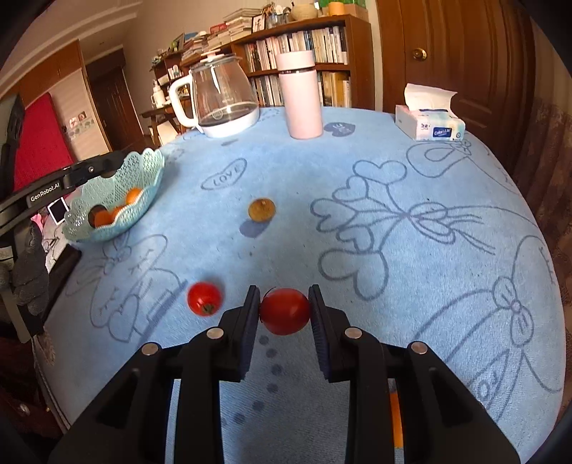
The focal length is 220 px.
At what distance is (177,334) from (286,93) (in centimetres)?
37.1

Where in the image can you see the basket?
(117, 214)

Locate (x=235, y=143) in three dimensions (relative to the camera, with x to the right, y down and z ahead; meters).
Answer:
(-0.093, -0.173, 0.382)

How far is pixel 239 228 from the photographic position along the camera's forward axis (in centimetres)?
23.1

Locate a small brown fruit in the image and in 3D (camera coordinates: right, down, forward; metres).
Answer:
[262, 210], at (-0.022, -0.025, 0.220)

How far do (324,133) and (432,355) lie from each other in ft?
1.267

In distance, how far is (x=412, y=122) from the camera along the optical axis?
30.9 cm

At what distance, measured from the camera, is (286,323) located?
0.341 ft

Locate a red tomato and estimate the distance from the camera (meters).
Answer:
(284, 311), 0.104 meters

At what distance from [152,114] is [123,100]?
3.453 m

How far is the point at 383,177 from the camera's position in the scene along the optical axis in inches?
9.91

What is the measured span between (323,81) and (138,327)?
121.4cm

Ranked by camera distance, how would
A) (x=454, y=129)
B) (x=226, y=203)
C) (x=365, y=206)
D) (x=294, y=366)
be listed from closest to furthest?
(x=294, y=366), (x=365, y=206), (x=226, y=203), (x=454, y=129)

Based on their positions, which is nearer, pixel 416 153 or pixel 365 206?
pixel 365 206

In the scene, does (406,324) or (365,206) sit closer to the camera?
(406,324)

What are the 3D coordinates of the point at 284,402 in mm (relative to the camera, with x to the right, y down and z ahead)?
(0, 107, 111)

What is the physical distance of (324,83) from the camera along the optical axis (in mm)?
930

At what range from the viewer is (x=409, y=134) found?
331mm

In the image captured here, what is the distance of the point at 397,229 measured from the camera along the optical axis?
19.5 centimetres

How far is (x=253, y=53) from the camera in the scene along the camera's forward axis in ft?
3.408
